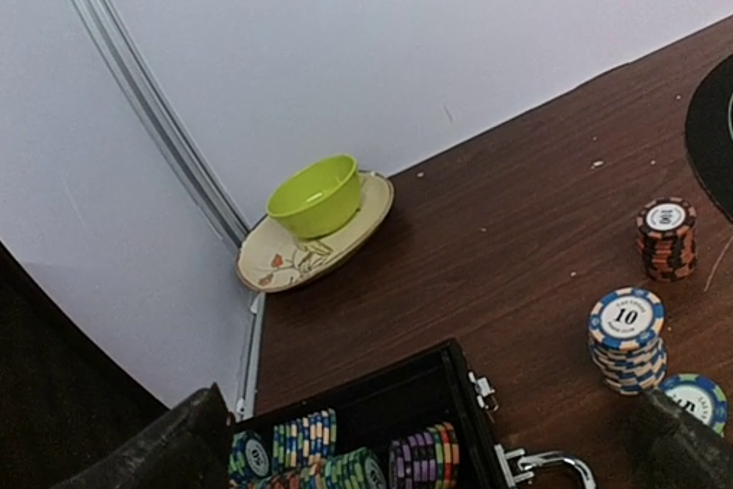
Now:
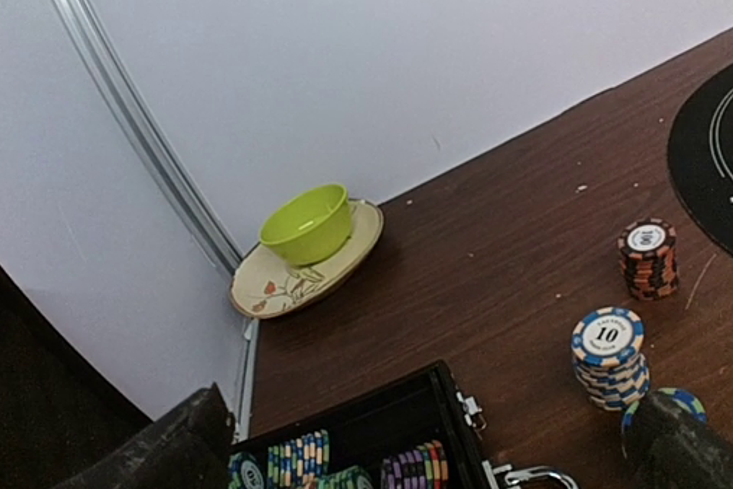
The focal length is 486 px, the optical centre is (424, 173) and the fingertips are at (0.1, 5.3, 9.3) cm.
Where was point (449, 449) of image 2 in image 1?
[460, 432]
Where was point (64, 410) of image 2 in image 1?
[65, 388]
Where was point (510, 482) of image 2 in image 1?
[522, 467]
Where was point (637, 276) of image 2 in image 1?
[655, 256]
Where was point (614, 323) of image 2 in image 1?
[633, 304]
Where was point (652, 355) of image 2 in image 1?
[670, 338]
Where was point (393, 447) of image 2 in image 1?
[402, 428]
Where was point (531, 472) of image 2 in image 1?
[544, 457]
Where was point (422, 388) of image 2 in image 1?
[433, 367]
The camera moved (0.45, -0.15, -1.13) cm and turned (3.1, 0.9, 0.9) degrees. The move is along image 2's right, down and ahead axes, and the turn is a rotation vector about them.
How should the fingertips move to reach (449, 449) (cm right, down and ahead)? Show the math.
Match in image 1: (460, 432)
Lens distortion: too large to triangulate
Depth ~ 24.6 cm
Right of the camera ~ 1.4 cm
Down from the camera ~ 15.7 cm
Offset = (right, down, depth) - fingertips = (1.4, 15.7, 24.6) - (0.1, 5.3, 9.3) = (1.3, 10.4, 15.3) cm
Between the fingers? no
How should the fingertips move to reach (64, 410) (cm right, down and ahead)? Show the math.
Match in image 1: (65, 388)
Lens distortion: too large to triangulate
Depth ~ 21.5 cm
Right of the camera ~ -21.9 cm
Down from the camera ~ 14.4 cm
Offset = (right, down, depth) - fingertips = (-21.9, 14.4, 21.5) - (0.1, 5.3, 9.3) = (-22.0, 9.1, 12.2) cm
Between the fingers? no
